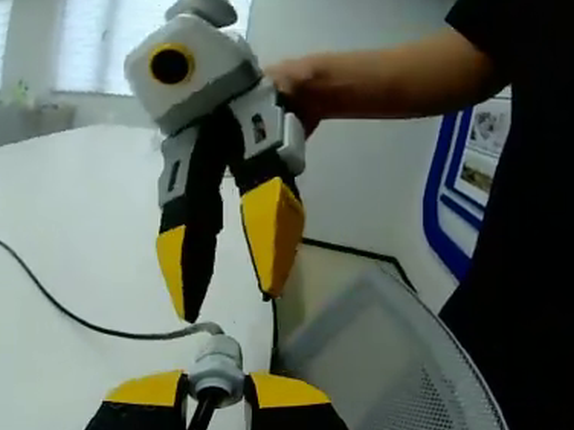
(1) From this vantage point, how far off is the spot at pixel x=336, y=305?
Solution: 35.8 cm
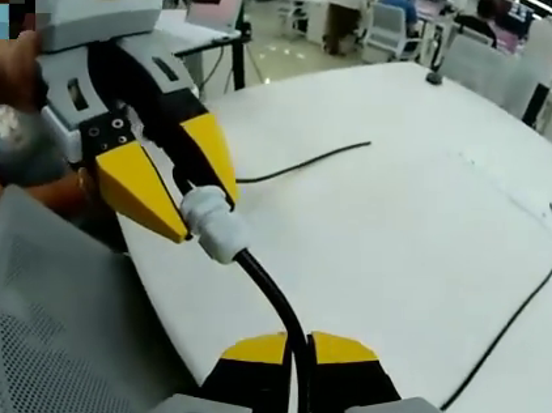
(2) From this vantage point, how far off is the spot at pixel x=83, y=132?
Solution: 9.7 cm
